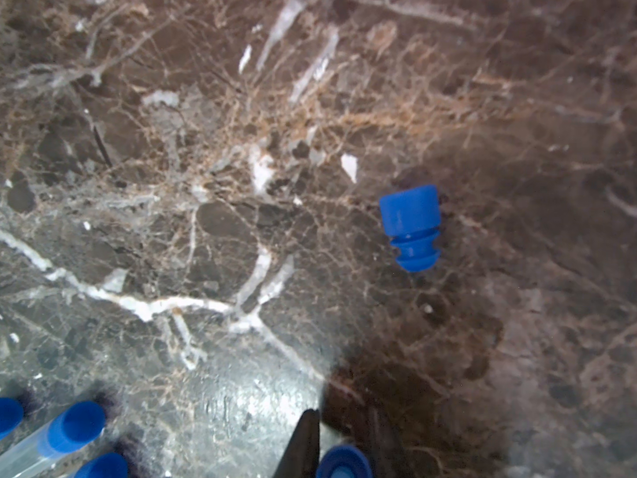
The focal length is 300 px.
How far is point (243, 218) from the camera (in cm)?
10.4
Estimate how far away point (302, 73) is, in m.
0.095
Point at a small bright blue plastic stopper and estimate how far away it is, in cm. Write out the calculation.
Position in the image: (76, 427)
Edges: (60, 414), (82, 447)
Apparent size = √((82 − 60)² + (447 − 414)²) = 40 px
Actual size ≈ 1.4 cm
Distance from the camera = focal length × actual size / apparent size = 300 × 1.4 / 40 = 10.5 cm
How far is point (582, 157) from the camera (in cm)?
7.9
